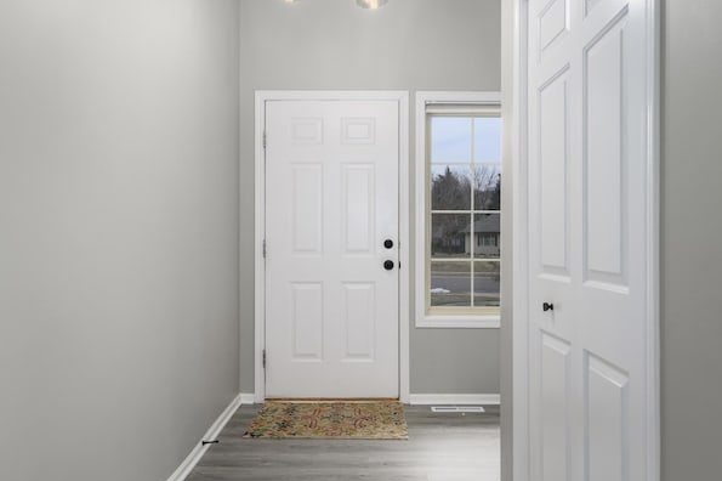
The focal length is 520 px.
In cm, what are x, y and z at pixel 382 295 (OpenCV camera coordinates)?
(15, 38, 364)

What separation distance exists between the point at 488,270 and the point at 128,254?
2486mm

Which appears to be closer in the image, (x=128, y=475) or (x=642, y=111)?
(x=642, y=111)

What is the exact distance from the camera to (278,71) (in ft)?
11.9

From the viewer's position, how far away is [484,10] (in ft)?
11.8

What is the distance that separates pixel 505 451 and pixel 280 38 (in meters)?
2.93

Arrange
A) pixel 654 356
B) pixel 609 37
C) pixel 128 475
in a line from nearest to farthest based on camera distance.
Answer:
pixel 654 356 < pixel 609 37 < pixel 128 475

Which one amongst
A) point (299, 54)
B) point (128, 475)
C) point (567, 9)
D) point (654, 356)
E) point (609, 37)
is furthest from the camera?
point (299, 54)

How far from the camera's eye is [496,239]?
3.70 metres

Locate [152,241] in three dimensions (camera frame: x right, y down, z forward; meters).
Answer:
(-0.86, 0.00, 2.19)

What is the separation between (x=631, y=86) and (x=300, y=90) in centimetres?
273

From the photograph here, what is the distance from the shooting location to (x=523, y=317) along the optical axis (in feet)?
6.62

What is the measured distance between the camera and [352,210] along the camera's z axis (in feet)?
12.0

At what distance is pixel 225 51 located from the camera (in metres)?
3.31

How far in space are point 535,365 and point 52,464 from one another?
1574 millimetres

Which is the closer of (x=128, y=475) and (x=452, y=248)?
(x=128, y=475)

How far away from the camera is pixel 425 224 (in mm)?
3647

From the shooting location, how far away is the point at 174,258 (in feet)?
7.98

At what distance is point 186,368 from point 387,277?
1.53 metres

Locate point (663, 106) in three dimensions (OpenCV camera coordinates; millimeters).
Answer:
(626, -278, 1077)

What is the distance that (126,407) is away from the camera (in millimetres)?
1951

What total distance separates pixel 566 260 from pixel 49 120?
1.57 metres

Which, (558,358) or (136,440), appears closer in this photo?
(558,358)
